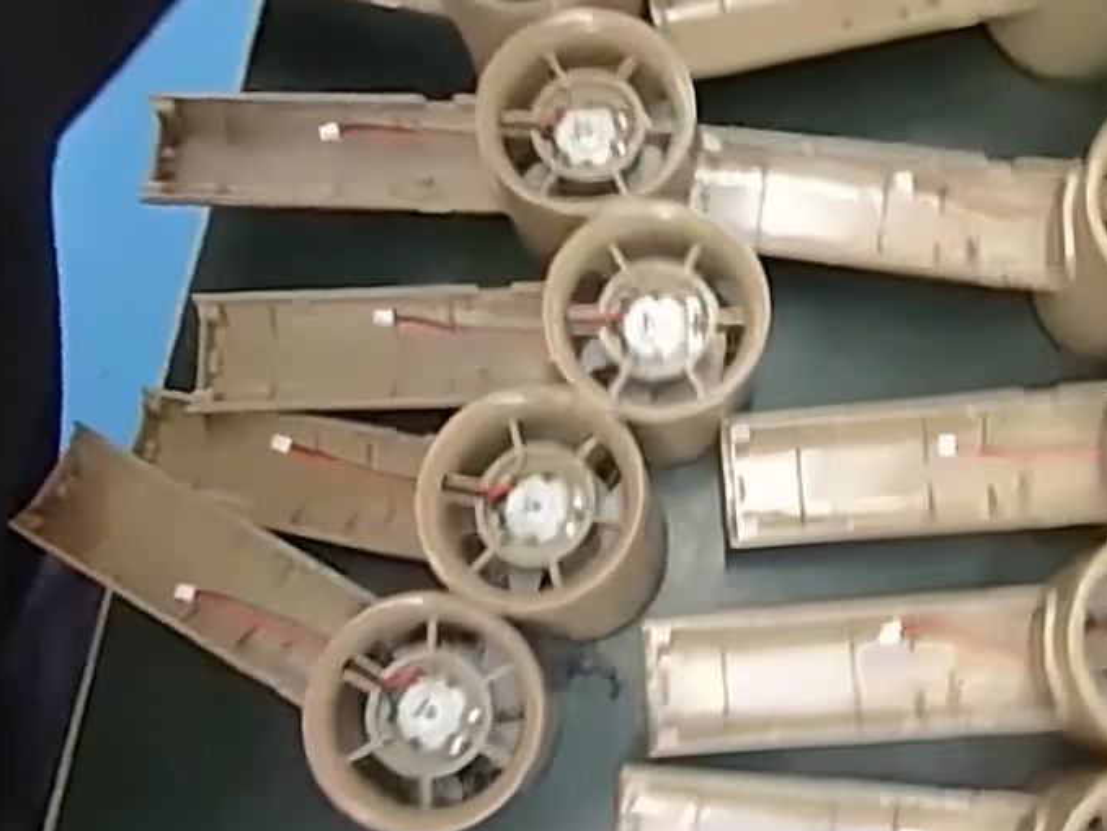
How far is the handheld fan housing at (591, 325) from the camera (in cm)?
30.3
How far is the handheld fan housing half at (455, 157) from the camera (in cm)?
30.4
